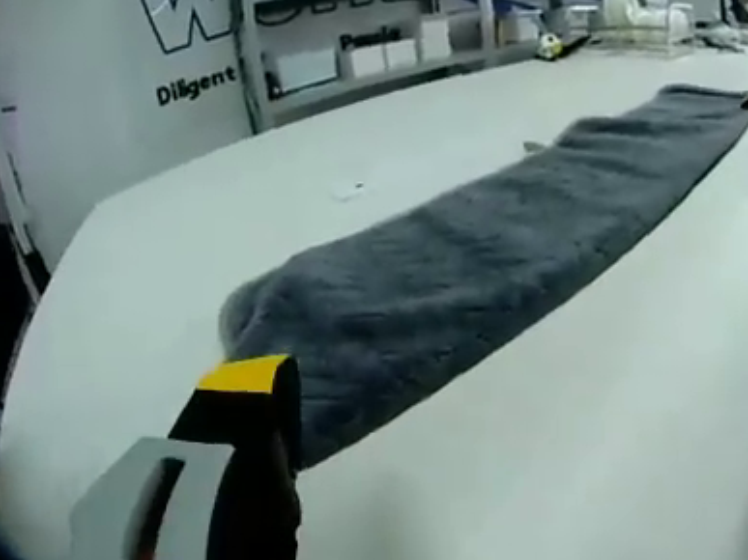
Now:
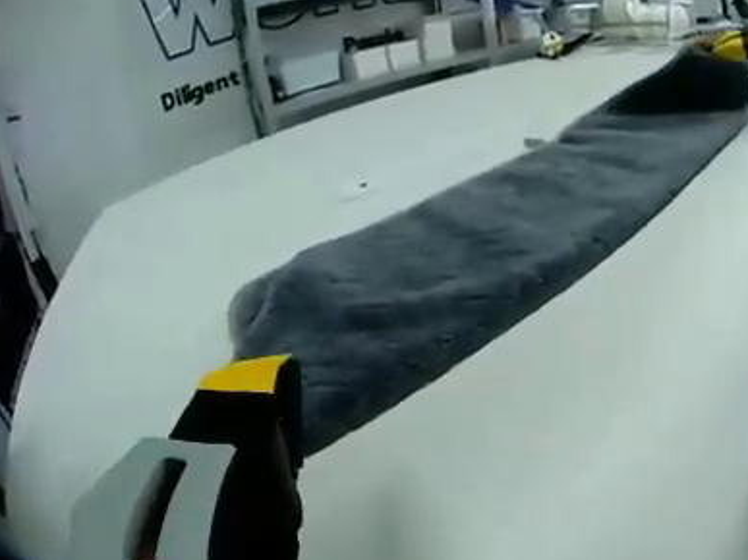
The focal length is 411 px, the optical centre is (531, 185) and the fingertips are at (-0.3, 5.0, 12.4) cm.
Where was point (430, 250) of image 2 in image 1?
[427, 256]
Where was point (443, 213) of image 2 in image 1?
[440, 218]
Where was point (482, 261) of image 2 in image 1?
[481, 270]
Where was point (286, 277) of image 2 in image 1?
[279, 282]
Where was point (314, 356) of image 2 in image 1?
[308, 366]
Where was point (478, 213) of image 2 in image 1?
[476, 219]
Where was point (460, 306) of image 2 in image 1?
[460, 317]
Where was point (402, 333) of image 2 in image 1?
[399, 344]
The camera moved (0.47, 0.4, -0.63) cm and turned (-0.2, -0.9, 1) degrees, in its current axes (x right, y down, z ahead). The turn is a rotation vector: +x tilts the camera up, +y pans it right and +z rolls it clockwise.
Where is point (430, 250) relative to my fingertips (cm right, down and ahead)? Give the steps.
Same point in image 1: (427, 256)
Lens distortion: small
Without the rotation = (427, 256) rotated by (0.2, 0.9, -1) degrees = (435, 256)
Parallax in y = 256 − 250 = 6 px, too small to triangulate
Estimated depth ≈ 28.2 cm
Right of the camera ≈ -7.2 cm
Down from the camera ≈ 4.6 cm
From the fingertips = (right, down, depth) − fingertips = (-7.2, 4.6, 28.2) − (-0.3, 5.0, 12.4) = (-6.9, -0.4, 15.8) cm
Is that point where the fingertips would close? no
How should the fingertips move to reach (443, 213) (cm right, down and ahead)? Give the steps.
Same point in image 1: (440, 218)
Lens distortion: small
Without the rotation = (440, 218) rotated by (0.2, 0.9, -1) degrees = (447, 218)
Parallax in y = 218 − 213 = 5 px, too small to triangulate
Estimated depth ≈ 33.3 cm
Right of the camera ≈ -7.3 cm
Down from the camera ≈ 2.3 cm
From the fingertips = (right, down, depth) − fingertips = (-7.3, 2.3, 33.3) − (-0.3, 5.0, 12.4) = (-7.0, -2.7, 20.9) cm
Is that point where the fingertips would close? no
